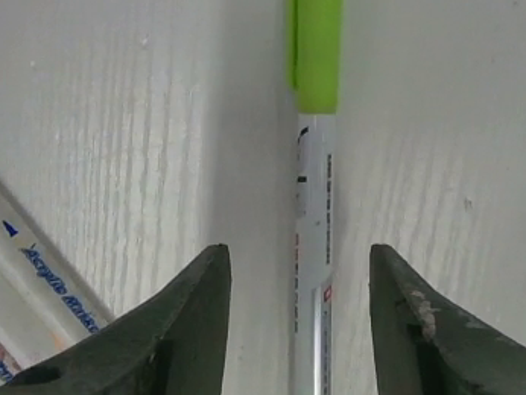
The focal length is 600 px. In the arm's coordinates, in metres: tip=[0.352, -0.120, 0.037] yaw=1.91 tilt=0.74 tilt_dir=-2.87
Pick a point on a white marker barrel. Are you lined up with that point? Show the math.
White marker barrel: pixel (315, 259)
Spot straight below the gripper: (294, 243)
Gap right in the image ≈ 0.006 m
Gap up in the image ≈ -0.004 m
Image right, in the arm's axes = (cos(yaw), sin(yaw)) = (cos(1.91), sin(1.91)) = (-0.333, 0.943)
Image up, in the arm's axes = (-sin(yaw), cos(yaw)) = (-0.943, -0.333)
Move = gap right * image right + gap up * image up = 0.006 * (-0.333, 0.943) + (-0.004) * (-0.943, -0.333) = (0.002, 0.007) m
Target = tip + move = (0.352, -0.120) + (0.002, 0.007) = (0.354, -0.113) m
Distance to move = sqrt(0.002^2 + 0.007^2) = 0.007 m
Lined up (within 0.02 m)? 0.007 < 0.02, so yes
